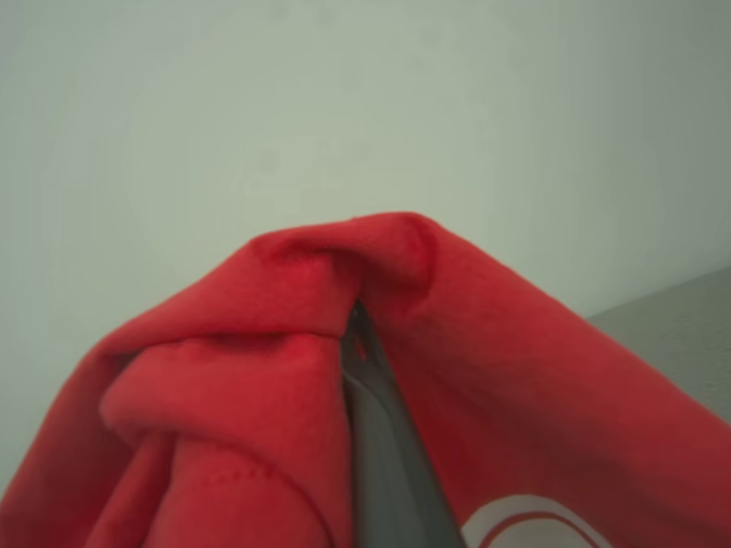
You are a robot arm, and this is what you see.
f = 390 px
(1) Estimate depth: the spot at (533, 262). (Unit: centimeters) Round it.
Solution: 61 cm.
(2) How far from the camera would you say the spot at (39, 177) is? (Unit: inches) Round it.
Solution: 19 in.
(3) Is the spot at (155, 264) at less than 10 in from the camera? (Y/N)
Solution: N.
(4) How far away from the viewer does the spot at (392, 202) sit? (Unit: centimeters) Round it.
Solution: 56 cm.
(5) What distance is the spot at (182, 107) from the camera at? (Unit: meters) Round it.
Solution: 0.50 m.
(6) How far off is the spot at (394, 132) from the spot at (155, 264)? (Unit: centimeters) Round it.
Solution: 38 cm.
